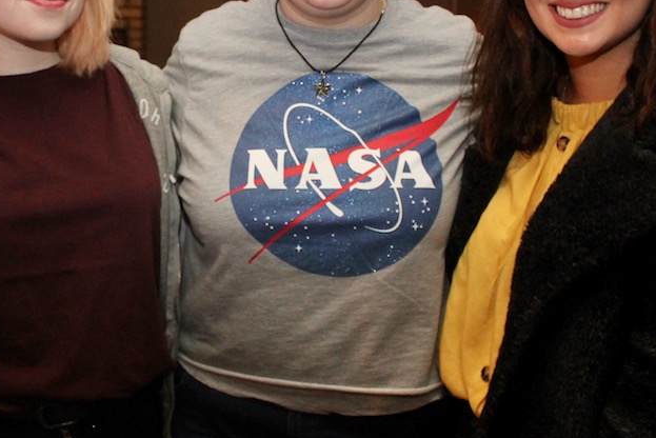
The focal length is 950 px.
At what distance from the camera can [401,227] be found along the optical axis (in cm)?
157

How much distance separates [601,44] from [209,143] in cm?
64

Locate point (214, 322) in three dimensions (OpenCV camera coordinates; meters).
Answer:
(-0.19, 0.18, 1.62)

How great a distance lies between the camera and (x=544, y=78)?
5.09 ft

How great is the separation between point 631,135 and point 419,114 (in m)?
0.38

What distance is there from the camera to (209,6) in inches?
333

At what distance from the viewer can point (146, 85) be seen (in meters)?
1.69

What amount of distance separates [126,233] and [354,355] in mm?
416

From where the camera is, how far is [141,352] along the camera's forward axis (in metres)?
1.56

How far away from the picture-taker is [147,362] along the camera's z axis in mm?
1570

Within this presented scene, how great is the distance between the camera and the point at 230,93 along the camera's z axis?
5.39 ft

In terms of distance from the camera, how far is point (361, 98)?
5.31 ft

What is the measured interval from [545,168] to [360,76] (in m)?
0.34

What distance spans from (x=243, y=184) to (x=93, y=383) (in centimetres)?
40

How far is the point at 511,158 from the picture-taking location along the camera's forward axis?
62.3 inches

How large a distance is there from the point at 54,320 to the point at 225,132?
0.42 meters

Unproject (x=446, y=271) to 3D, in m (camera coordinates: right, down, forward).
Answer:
(0.20, 0.09, 1.65)

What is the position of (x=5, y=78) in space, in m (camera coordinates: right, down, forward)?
(-0.54, -0.23, 1.54)
